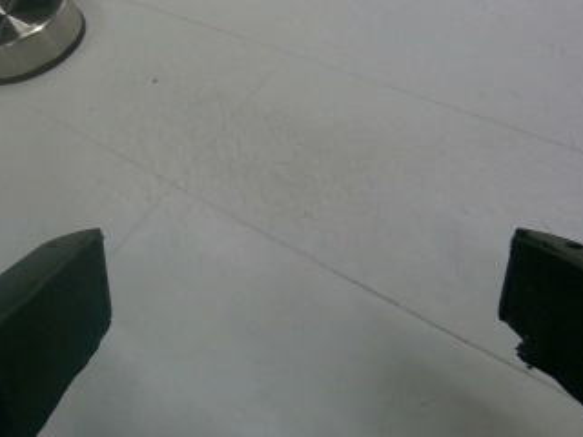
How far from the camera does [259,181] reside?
16.5cm

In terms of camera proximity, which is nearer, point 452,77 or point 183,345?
point 183,345

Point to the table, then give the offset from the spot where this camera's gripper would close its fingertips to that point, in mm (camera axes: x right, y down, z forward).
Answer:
[392, 137], offset (41, -41, 61)

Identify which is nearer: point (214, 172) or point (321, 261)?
point (321, 261)

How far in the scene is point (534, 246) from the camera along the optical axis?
0.265 ft

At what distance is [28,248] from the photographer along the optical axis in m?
0.15

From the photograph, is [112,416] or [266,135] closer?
[112,416]

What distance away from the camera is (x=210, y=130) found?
0.590 feet

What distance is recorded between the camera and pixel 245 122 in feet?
0.59

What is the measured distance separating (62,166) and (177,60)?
0.263 feet

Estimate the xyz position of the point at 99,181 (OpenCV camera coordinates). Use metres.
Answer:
(-0.084, -0.016, 0.169)

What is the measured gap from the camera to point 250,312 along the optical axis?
138 mm

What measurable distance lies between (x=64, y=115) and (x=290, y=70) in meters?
0.12

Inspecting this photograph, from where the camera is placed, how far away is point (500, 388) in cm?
12.4

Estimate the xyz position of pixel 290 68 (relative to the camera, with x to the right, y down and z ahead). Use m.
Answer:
(-0.001, -0.075, 0.198)

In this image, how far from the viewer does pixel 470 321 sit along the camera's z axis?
0.13 metres

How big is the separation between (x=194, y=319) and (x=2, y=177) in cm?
11.7

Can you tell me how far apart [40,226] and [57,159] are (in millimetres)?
36
